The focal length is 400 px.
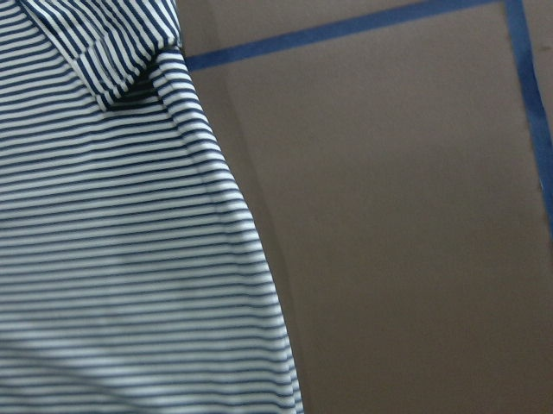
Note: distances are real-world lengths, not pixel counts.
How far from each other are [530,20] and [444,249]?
13.7 cm

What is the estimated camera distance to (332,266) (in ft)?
0.75

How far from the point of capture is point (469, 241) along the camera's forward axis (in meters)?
0.22

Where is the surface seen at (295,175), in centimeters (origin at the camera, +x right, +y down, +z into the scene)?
(1.1, -1.8, 23.6)

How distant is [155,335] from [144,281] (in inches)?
1.31

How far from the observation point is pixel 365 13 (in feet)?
0.77

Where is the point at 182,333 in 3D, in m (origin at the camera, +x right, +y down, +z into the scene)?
(-0.056, 0.076, 0.238)

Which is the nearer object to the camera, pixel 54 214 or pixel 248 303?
pixel 248 303

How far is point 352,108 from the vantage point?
0.765ft

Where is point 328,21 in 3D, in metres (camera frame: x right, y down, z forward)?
(0.031, -0.111, 0.239)

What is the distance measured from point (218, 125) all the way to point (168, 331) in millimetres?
128

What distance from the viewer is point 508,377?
0.21 meters

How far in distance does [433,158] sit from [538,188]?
57mm

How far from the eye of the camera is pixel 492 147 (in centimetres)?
21.9

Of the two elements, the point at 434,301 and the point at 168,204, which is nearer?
the point at 434,301

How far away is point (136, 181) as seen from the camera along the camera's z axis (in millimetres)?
246

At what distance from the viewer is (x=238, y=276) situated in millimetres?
232

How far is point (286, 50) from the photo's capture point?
0.24 metres

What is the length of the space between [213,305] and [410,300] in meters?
0.11

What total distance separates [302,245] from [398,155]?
75mm

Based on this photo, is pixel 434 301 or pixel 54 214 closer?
pixel 434 301
